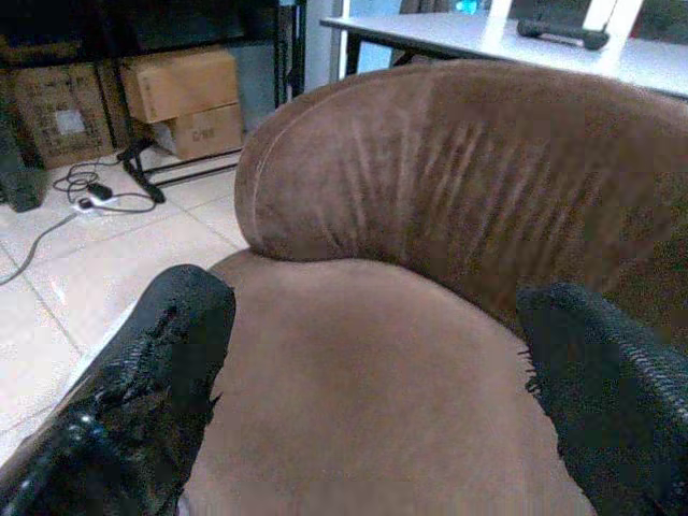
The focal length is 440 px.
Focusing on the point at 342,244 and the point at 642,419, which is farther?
the point at 342,244

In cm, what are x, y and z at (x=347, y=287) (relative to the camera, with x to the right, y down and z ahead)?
(0.5, 5.1, 69.3)

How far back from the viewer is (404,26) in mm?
985

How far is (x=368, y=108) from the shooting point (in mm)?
699

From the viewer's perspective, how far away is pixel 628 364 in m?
0.068

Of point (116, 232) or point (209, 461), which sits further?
point (116, 232)

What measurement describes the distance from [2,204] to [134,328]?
180.6 centimetres

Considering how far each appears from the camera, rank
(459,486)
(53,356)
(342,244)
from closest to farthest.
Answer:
(459,486) < (342,244) < (53,356)

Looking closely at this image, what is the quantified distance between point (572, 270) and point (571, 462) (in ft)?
1.816

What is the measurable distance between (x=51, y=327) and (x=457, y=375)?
0.979 m

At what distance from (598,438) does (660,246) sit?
1.703 feet

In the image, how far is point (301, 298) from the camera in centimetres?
65.2

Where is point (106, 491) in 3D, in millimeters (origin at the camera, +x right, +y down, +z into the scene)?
(-31, 31, 58)

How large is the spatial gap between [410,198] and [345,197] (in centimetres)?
10.6

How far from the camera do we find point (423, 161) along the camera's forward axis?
27.38 inches

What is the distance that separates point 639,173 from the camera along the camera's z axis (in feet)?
1.723

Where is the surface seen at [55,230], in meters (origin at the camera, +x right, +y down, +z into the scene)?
(-0.913, -0.080, 1.370)

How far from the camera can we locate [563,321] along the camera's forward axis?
0.282ft

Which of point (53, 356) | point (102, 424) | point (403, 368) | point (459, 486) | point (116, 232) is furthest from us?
point (116, 232)

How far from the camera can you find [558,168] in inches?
23.19

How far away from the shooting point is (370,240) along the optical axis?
76.3 centimetres

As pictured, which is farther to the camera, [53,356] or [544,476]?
[53,356]

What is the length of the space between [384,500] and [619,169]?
47.5 cm
